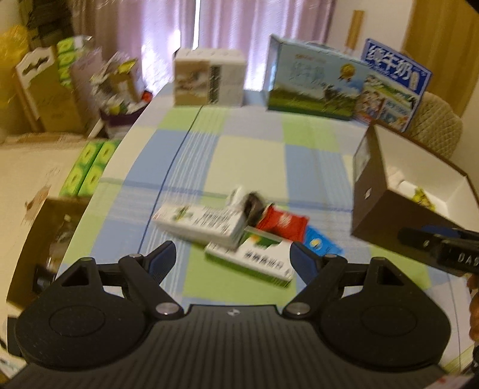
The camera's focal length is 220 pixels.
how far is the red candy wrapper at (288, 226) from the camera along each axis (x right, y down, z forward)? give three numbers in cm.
(7.5, 4.9, 29.6)
